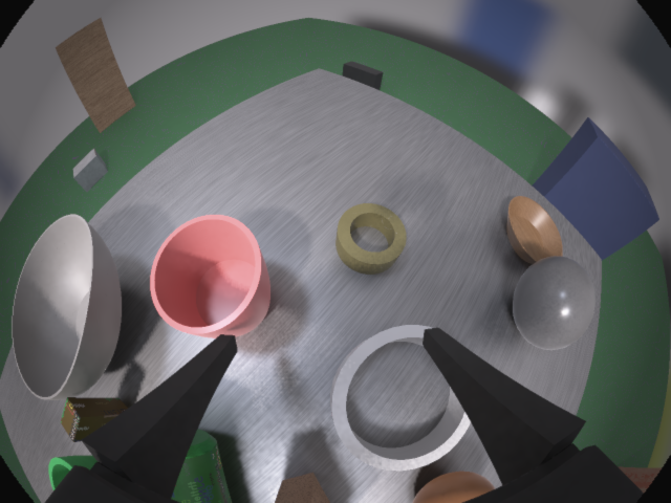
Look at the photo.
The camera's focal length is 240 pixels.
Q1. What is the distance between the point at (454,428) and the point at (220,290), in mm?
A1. About 177mm.

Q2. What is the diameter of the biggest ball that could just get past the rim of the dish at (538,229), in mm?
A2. About 79mm.

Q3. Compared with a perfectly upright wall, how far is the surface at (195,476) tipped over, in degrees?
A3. About 31 deg.

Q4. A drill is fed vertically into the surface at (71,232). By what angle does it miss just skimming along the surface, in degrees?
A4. About 9 deg.

